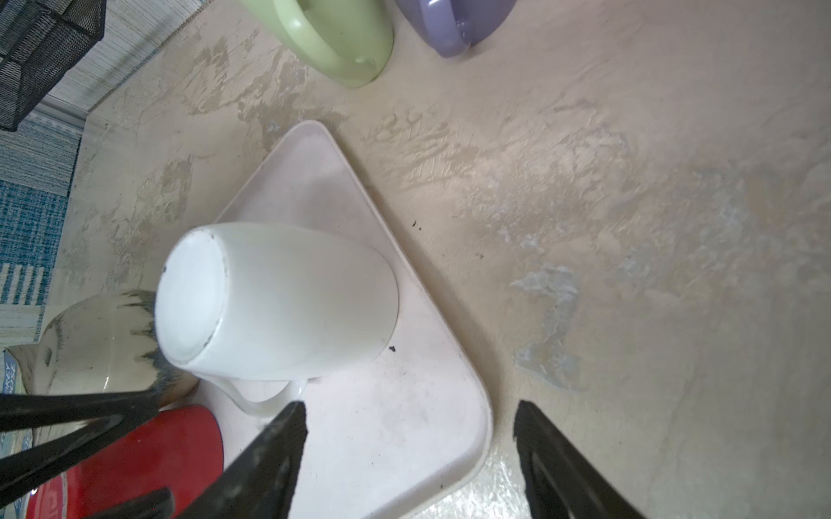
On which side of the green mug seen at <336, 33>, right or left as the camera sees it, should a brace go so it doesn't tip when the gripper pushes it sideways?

left

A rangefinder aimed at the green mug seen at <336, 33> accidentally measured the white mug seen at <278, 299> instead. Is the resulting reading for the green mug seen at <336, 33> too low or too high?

too low

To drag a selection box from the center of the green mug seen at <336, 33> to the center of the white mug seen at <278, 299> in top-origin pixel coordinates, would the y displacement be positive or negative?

positive

